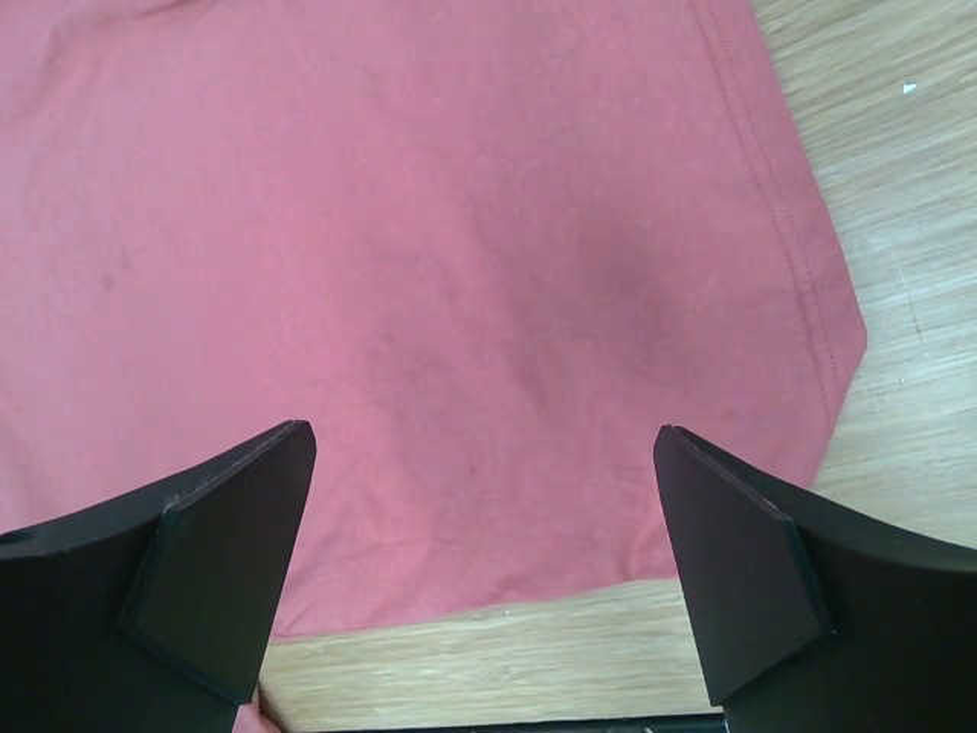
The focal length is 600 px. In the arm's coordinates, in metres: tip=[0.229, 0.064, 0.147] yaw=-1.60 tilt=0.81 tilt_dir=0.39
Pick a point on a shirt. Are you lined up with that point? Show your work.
Shirt: pixel (458, 231)
Spot straight below the gripper: (599, 366)
Gap right in the picture ~ -0.070 m
Gap up in the picture ~ 0.061 m
Picture right, in the arm's axes = (cos(yaw), sin(yaw)) = (cos(-1.60), sin(-1.60)) = (-0.029, -1.000)
Picture up, in the arm's axes = (-sin(yaw), cos(yaw)) = (1.000, -0.029)
Move = gap right * picture right + gap up * picture up = -0.070 * (-0.029, -1.000) + 0.061 * (1.000, -0.029) = (0.063, 0.068) m
Target = tip + move = (0.229, 0.064) + (0.063, 0.068) = (0.292, 0.132) m
Length of the move = sqrt(0.063**2 + 0.068**2) = 0.093 m
Lined up (within 0.02 m)? 0.093 >= 0.02, so no
